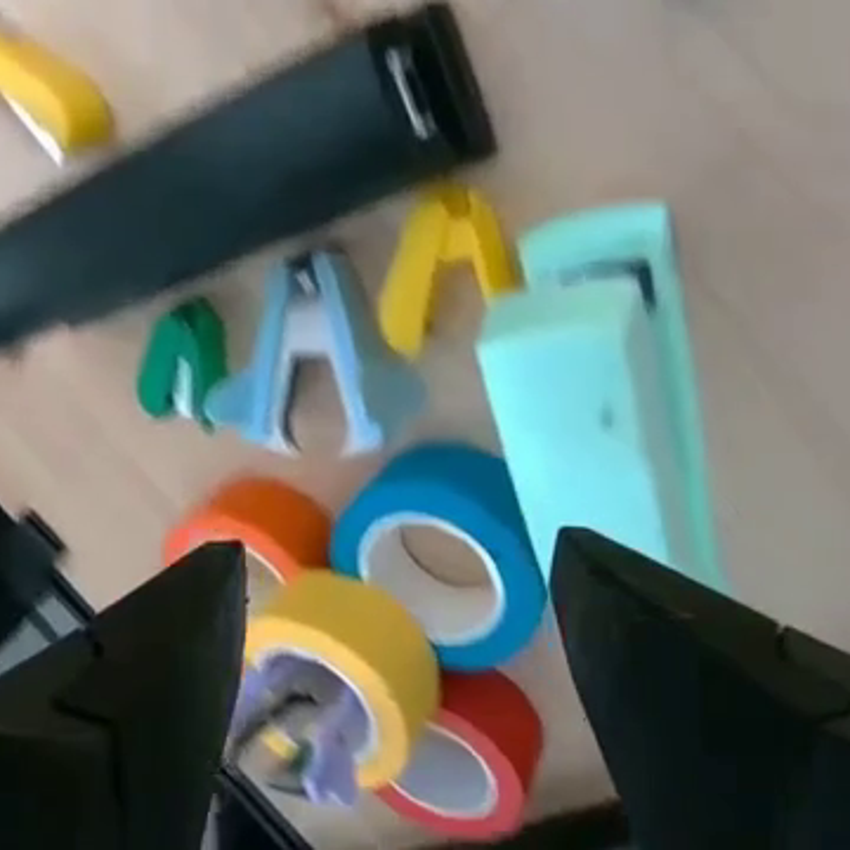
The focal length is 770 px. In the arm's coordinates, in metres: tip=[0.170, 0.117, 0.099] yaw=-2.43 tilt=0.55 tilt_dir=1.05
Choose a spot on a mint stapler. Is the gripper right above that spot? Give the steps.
Mint stapler: pixel (603, 388)
Where the gripper would land: (508, 417)
Error right in the image ≈ 0.016 m
Error up in the image ≈ 0.009 m
Image right, in the arm's axes = (cos(yaw), sin(yaw)) = (cos(-2.43), sin(-2.43)) = (-0.757, -0.653)
Image up, in the arm's axes = (-sin(yaw), cos(yaw)) = (0.653, -0.757)
Move = error right × image right + error up × image up = 0.016 × (-0.757, -0.653) + 0.009 × (0.653, -0.757) = (-0.006, -0.017) m
Target = tip + move = (0.170, 0.117) + (-0.006, -0.017) = (0.164, 0.100) m
Length of the move = √((-0.006)² + (-0.017)²) = 0.018 m
Lined up (within 0.02 m)? 0.018 < 0.02, so yes
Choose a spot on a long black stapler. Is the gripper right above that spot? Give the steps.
Long black stapler: pixel (194, 175)
Where the gripper would land: (508, 417)
Error right in the image ≈ -0.074 m
Error up in the image ≈ 0.035 m
Image right, in the arm's axes = (cos(yaw), sin(yaw)) = (cos(-2.43), sin(-2.43)) = (-0.757, -0.653)
Image up, in the arm's axes = (-sin(yaw), cos(yaw)) = (0.653, -0.757)
Move = error right × image right + error up × image up = -0.074 × (-0.757, -0.653) + 0.035 × (0.653, -0.757) = (0.079, 0.022) m
Target = tip + move = (0.170, 0.117) + (0.079, 0.022) = (0.249, 0.139) m
Length of the move = √(0.079² + 0.022²) = 0.082 m
Lined up (within 0.02 m)? 0.082 ≥ 0.02, so no
